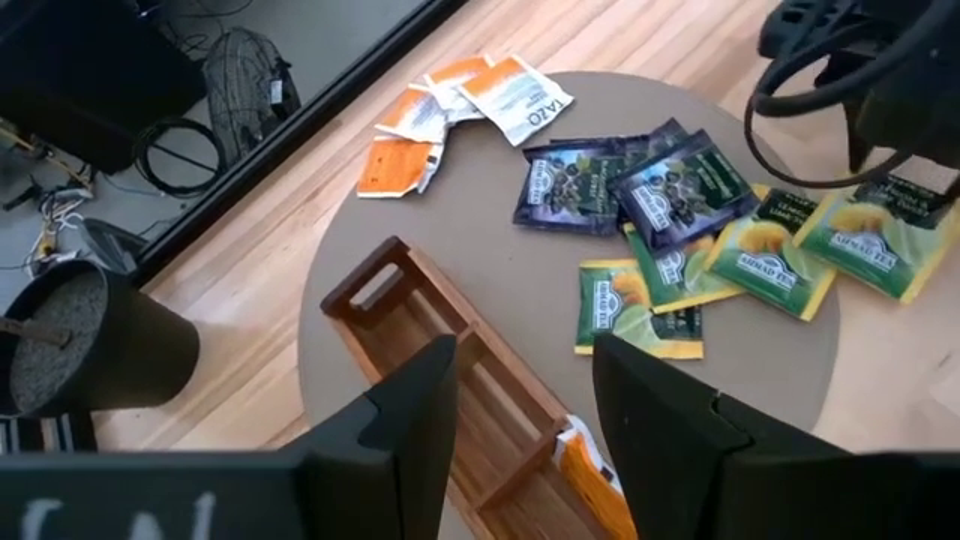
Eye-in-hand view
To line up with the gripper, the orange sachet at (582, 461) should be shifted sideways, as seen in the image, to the left.
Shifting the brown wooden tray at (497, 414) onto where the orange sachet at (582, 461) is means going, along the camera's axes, 4.0 centimetres right, 0.2 centimetres down and 7.3 centimetres back.
